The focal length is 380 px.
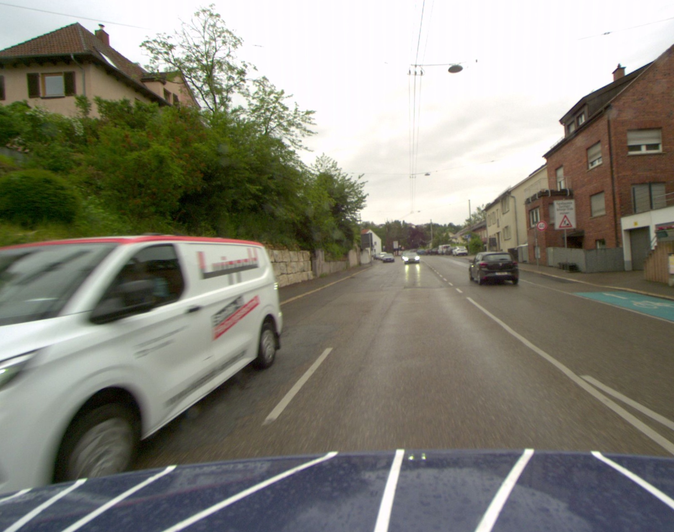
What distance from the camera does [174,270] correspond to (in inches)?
161

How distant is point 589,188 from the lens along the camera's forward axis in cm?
2074

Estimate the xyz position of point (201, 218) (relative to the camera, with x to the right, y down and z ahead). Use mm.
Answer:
(-5347, -1958, 16881)

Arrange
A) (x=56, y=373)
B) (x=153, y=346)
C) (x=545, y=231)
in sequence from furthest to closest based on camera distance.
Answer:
(x=545, y=231), (x=153, y=346), (x=56, y=373)

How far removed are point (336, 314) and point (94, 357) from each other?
8704 mm

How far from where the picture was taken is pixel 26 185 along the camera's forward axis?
979 cm

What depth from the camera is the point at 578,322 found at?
821cm

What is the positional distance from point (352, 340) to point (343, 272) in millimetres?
26643

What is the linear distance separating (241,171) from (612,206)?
19326 millimetres

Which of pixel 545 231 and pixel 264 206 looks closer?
pixel 545 231

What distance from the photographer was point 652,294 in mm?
11119

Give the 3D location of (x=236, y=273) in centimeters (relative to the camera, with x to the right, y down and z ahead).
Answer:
(-128, 10, 540)

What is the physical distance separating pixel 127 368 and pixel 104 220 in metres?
9.77

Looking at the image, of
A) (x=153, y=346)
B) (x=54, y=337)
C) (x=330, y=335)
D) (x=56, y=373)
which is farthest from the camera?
(x=330, y=335)

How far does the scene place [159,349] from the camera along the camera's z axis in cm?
363

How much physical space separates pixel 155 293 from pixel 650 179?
73.7 ft

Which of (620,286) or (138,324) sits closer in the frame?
(138,324)

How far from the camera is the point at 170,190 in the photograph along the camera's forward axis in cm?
1222

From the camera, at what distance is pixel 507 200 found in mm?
35113

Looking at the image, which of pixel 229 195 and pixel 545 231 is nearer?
pixel 229 195

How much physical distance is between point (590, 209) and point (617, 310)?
573 inches

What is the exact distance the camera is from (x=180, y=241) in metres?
15.0

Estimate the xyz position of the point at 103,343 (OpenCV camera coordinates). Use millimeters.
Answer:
(-1617, 547, 3066)
